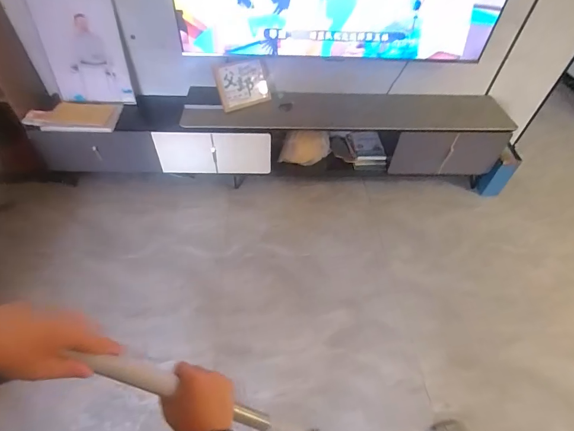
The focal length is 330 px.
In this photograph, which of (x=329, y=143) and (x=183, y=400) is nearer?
(x=183, y=400)

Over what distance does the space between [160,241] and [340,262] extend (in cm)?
88.3

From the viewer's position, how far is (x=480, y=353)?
4.321 feet

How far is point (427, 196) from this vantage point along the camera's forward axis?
185.1 cm

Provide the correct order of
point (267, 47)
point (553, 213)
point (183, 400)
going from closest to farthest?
point (183, 400) < point (267, 47) < point (553, 213)

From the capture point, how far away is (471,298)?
1.475 metres

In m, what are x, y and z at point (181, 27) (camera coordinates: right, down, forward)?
(-0.461, -0.822, 1.440)

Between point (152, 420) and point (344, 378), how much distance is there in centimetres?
70.0

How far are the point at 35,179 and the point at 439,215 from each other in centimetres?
216.7

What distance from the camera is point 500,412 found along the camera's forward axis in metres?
1.164

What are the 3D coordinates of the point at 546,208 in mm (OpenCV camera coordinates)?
(1573, -45, 1992)

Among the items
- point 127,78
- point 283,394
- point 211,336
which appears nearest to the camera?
point 283,394

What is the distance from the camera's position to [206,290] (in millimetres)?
1453

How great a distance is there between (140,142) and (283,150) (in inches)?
28.71

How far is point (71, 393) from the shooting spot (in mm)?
1135

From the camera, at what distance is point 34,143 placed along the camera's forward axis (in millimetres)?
1640

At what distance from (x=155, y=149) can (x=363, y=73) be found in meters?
1.124

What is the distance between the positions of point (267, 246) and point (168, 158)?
2.286ft

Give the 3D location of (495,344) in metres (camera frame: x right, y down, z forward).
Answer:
(0.851, 0.527, 1.342)

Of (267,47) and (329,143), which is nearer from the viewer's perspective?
(267,47)

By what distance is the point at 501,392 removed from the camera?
3.989ft

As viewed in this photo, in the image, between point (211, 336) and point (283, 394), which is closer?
point (283, 394)

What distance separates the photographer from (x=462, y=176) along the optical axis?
1902 millimetres
